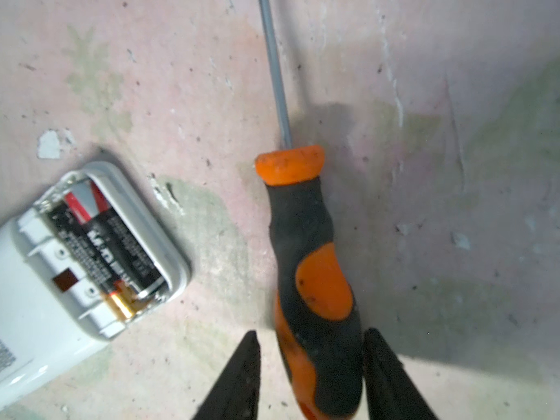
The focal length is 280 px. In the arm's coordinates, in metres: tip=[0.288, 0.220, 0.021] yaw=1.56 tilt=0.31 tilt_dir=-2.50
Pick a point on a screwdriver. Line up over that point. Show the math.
Screwdriver: at (316, 310)
Where the gripper would land: (305, 345)
Error right in the picture ~ 0.007 m
Error up in the picture ~ 0.025 m
Picture right, in the arm's axes = (cos(yaw), sin(yaw)) = (cos(1.56), sin(1.56)) = (0.011, 1.000)
Picture up, in the arm's axes = (-sin(yaw), cos(yaw)) = (-1.000, 0.011)
Move = error right * picture right + error up * picture up = 0.007 * (0.011, 1.000) + 0.025 * (-1.000, 0.011) = (-0.025, 0.007) m
Target = tip + move = (0.288, 0.220) + (-0.025, 0.007) = (0.263, 0.227) m
Distance to move = sqrt((-0.025)**2 + 0.007**2) = 0.026 m
Already lined up (within 0.02 m)? 0.026 >= 0.02, so no
